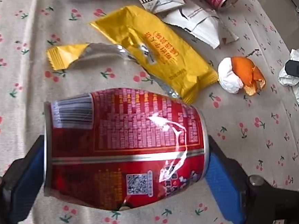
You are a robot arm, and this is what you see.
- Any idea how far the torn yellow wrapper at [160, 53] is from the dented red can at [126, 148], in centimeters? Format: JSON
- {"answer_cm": 12.8}
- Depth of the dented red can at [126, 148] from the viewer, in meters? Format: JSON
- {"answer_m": 0.090}
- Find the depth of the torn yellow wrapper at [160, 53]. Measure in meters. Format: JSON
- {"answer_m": 0.199}
